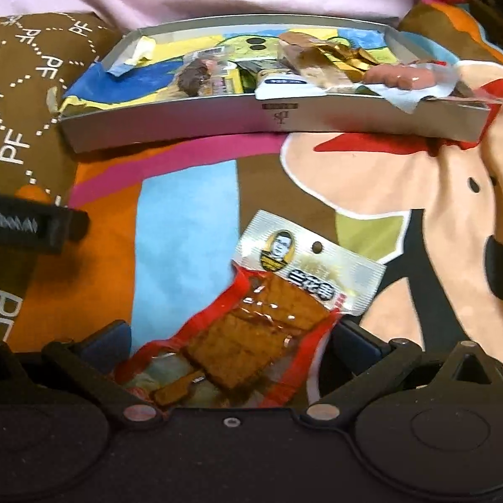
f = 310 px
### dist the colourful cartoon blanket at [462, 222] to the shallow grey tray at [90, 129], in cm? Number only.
27.9

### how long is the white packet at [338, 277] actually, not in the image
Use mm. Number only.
83

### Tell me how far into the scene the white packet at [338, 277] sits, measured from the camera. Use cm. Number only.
16.5

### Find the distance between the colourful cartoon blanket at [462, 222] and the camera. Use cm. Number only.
17.3

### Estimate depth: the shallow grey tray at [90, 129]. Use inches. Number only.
8.2

